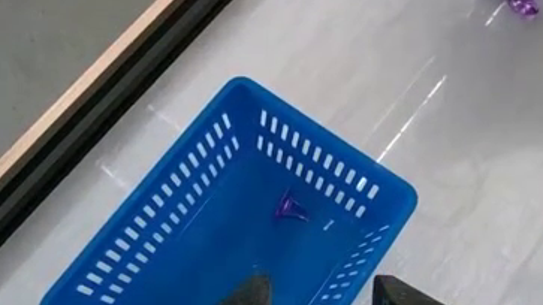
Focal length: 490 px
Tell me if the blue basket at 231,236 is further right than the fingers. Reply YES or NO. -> NO
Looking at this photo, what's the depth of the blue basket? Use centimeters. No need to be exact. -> 28 cm
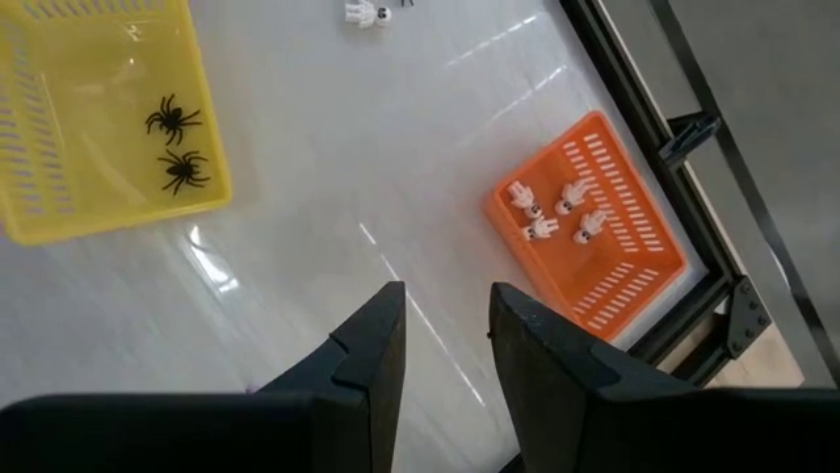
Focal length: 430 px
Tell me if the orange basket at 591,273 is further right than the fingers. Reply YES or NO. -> YES
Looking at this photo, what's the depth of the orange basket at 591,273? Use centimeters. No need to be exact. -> 38 cm
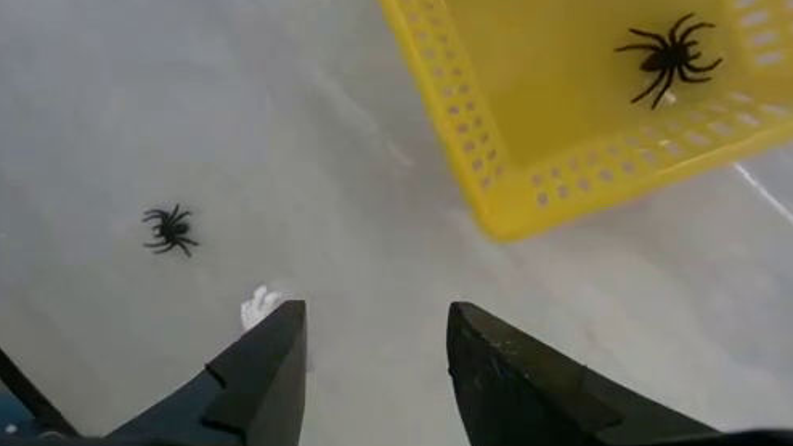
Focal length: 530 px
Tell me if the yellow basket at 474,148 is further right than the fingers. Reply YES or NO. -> YES
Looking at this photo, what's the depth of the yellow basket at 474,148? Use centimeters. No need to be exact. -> 19 cm
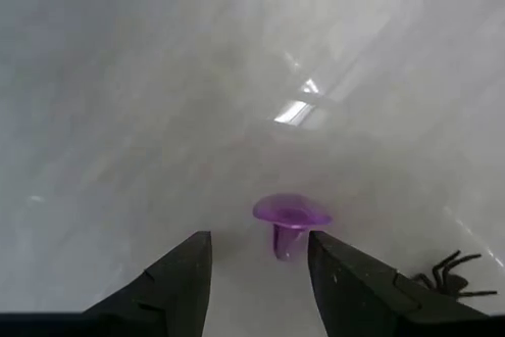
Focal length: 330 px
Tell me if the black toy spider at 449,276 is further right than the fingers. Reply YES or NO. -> YES
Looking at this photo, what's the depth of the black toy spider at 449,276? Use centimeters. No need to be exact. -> 12 cm
